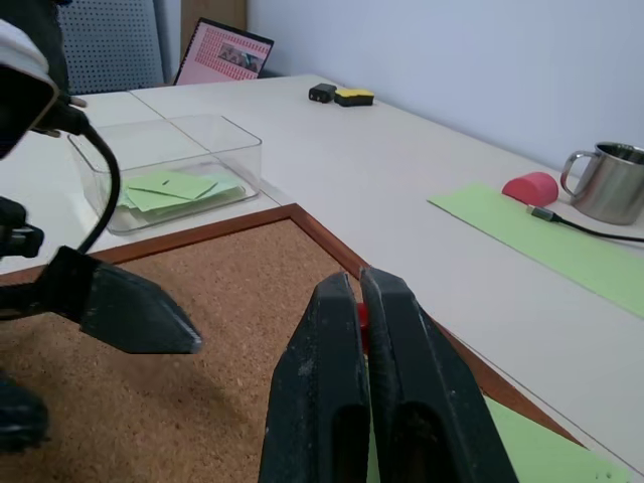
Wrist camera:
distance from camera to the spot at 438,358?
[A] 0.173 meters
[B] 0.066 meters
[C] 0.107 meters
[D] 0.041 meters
B

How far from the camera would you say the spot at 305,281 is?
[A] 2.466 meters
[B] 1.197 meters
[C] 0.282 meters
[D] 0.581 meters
C

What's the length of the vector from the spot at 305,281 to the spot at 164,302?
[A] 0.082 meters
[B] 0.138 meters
B

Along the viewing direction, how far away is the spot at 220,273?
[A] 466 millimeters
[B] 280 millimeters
B

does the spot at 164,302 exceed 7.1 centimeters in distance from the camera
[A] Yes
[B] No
A

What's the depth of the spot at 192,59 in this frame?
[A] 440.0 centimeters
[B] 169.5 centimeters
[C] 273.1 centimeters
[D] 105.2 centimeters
D

